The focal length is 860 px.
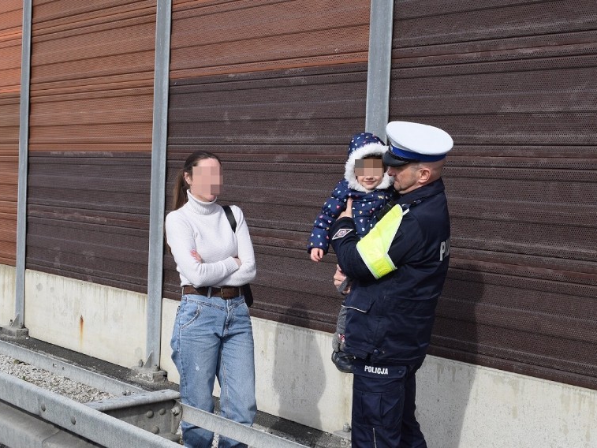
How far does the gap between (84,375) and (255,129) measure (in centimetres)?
350

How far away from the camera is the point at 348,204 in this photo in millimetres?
4480

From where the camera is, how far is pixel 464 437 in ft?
19.0

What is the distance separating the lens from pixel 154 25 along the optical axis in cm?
852

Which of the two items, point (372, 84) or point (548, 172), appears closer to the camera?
point (548, 172)

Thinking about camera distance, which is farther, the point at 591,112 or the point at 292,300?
the point at 292,300

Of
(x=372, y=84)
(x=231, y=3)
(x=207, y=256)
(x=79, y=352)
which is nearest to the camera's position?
(x=207, y=256)

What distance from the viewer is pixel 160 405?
4.13 metres

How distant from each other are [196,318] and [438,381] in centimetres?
193

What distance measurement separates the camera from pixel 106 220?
29.9 ft

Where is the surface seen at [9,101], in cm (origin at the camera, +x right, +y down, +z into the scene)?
(-356, -151, 1063)

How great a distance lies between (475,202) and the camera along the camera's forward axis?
577 cm

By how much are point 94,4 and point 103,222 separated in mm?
2383

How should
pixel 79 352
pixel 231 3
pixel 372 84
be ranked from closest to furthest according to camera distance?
pixel 372 84 < pixel 231 3 < pixel 79 352

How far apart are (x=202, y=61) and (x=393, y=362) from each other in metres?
4.64

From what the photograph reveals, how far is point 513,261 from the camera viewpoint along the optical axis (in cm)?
559

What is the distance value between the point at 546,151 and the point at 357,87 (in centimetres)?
171

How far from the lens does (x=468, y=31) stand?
5816 mm

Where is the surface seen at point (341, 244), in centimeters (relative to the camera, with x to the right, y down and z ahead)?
(21, 10, 420)

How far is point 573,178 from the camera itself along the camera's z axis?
528 cm

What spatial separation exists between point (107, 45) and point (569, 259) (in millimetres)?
5726

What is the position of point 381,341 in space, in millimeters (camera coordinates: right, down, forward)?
(391, 553, 4070)

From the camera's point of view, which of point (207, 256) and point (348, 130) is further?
point (348, 130)
